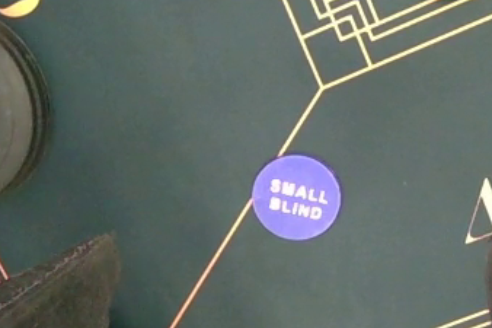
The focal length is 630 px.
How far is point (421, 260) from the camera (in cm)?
34.5
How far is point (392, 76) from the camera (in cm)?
32.3
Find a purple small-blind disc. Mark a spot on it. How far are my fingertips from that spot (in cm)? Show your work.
Where the fingertips would meet: pixel (300, 249), depth ≈ 14.8 cm
Purple small-blind disc: pixel (296, 191), depth ≈ 33.6 cm
Forward = object depth - fingertip depth = 33.6 - 14.8 = 18.8 cm
Right of the fingertips ≈ -1.2 cm
Down from the fingertips ≈ 0.0 cm
Distance = √(forward² + right² + down²) = √(18.8² + (-1.2)² + 0.0²) = 18.8 cm
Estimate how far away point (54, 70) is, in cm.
33.0
